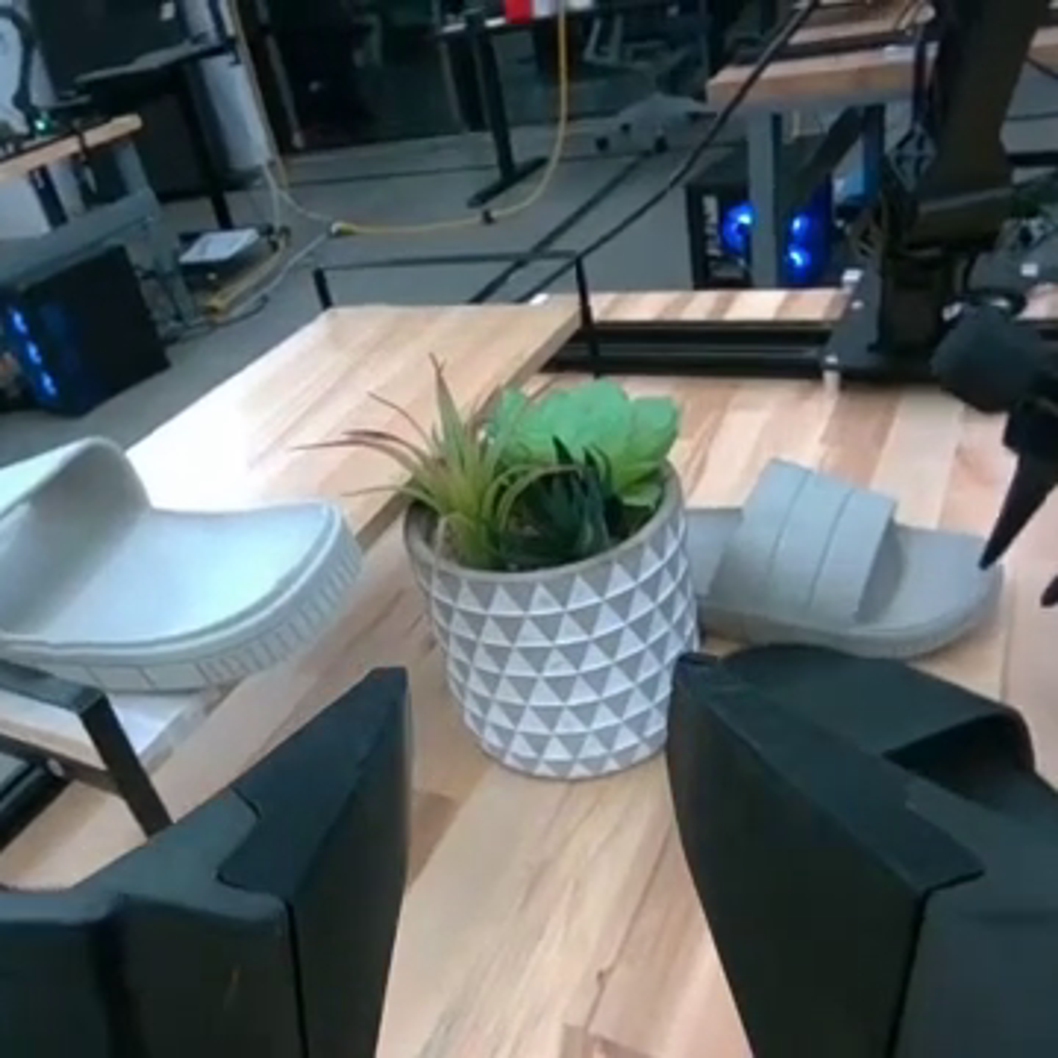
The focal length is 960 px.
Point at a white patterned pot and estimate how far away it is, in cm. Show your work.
Pixel: (562, 642)
Edges: (442, 648), (693, 620)
Apparent size = sqrt((693 - 442)^2 + (648 - 620)^2) = 253 px
True size: about 11.9 cm
Distance = focal length * true size / apparent size = 960 * 11.9 / 253 = 45.2 cm
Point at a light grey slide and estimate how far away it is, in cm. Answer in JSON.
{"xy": [850, 583], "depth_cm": 48.2}
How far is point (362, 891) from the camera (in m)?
0.078
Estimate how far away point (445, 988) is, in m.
0.391
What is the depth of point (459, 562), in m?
0.429
